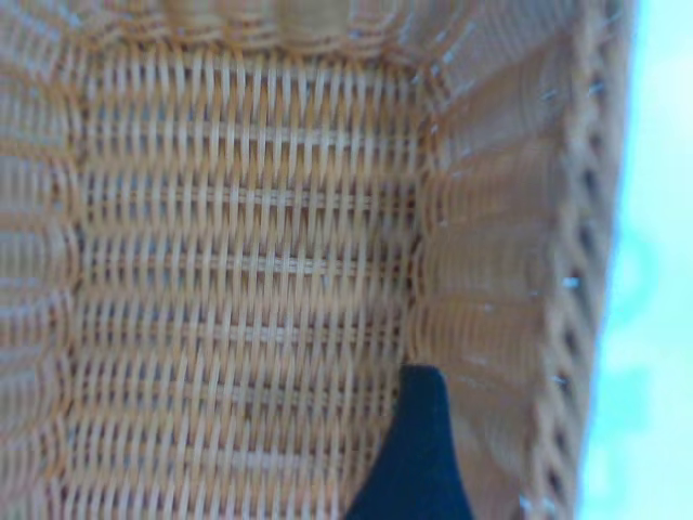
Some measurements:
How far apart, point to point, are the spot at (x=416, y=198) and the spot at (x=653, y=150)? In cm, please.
9.5 centimeters
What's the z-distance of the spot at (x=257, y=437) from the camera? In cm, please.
25.8 centimeters
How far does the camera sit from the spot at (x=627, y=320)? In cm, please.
26.5 centimeters
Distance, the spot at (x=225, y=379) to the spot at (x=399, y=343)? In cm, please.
6.9 centimeters
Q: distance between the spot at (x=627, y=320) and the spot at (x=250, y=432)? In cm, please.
15.5 centimeters
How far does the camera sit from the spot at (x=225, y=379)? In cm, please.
25.7 centimeters
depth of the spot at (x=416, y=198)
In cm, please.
25.7 centimeters
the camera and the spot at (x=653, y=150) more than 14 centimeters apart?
Yes
